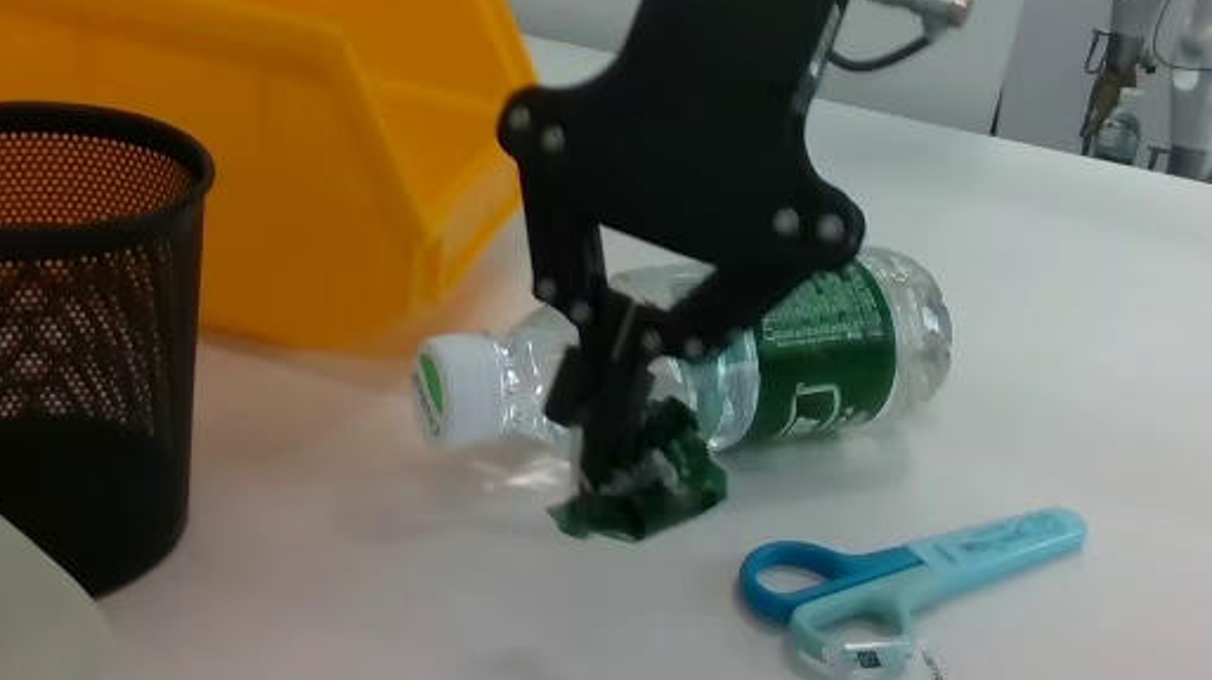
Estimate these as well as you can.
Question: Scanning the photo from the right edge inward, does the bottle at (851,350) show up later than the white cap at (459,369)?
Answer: no

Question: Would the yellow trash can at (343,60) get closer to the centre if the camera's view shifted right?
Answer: no

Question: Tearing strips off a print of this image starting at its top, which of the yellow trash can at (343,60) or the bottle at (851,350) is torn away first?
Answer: the yellow trash can

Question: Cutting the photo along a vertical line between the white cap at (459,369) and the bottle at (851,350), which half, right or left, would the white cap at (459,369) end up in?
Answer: left

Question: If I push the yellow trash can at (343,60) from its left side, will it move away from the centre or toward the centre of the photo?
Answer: toward the centre

